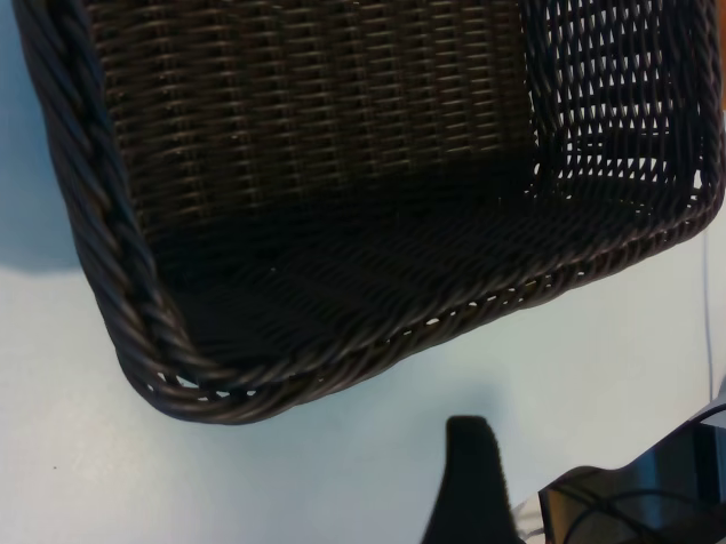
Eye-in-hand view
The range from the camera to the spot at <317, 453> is 28 centimetres.
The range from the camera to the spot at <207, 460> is 25 centimetres.
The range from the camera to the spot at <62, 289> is 21 centimetres.
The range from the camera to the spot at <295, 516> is 28 centimetres.
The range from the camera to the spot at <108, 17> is 19 centimetres.
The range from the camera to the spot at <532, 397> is 37 centimetres.
